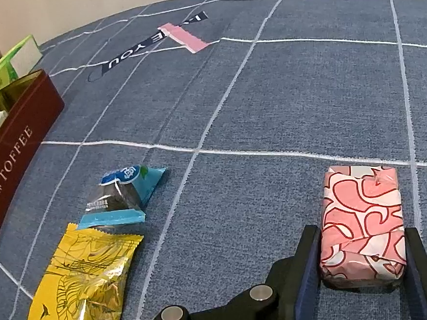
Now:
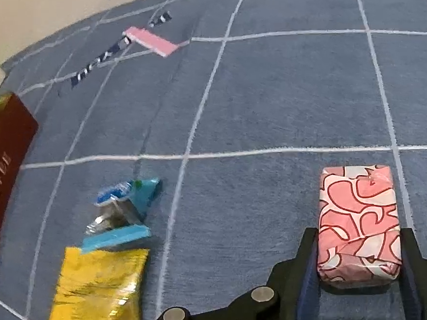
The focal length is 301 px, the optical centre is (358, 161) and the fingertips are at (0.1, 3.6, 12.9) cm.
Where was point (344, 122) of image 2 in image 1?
[361, 133]
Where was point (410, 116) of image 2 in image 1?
out of view
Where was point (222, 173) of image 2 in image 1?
[230, 171]
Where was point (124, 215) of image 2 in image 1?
[124, 199]
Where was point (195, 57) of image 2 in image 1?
[223, 56]
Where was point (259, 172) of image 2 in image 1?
[268, 175]
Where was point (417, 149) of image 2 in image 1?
out of view
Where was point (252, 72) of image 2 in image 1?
[275, 76]
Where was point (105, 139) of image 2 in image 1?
[123, 126]
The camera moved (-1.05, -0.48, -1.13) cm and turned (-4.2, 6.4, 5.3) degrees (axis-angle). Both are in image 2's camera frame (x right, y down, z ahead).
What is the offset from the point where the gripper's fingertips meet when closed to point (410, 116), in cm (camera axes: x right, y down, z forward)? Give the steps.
Same point in image 1: out of view, so can't triangulate
Estimated depth ≈ 18.7 cm
Right of the camera = (x - centre x) × depth / focal length = (410 - 358) × 18.7 / 301 = 3.2 cm
Down from the camera = (y - centre y) × depth / focal length = (116 - 161) × 18.7 / 301 = -2.8 cm
Offset = (right, down, depth) - fingertips = (3.2, -2.8, 18.7) - (0.1, 3.6, 12.9) = (3.1, -6.4, 5.8) cm
Would closing now pinch that exact spot? no
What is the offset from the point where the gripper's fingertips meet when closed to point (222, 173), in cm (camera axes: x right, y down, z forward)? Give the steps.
Same point in image 1: (230, 171)
Lens distortion: significant, but it mostly cancels in the depth
Corrected for the turn = (230, 171) rotated by (4.2, -6.4, -5.3) degrees = (189, 163)
Parallax in x = 189 - 222 = -33 px
Pixels from centre = 189 - 358 = -169 px
Depth = (focal length × move right - pixels from centre × move ahead) / parallax = (301 × (-1.05) - (-169) × (-1.13)) / (-33) = (-316.05 - 190.97) / (-33) = -507.02 / (-33) = 15.4 cm
Right of the camera ≈ -7.5 cm
Down from the camera ≈ 0.7 cm
Offset = (right, down, depth) - fingertips = (-7.5, 0.7, 15.4) - (0.1, 3.6, 12.9) = (-7.6, -2.9, 2.5) cm
Would closing now pinch that exact spot? no
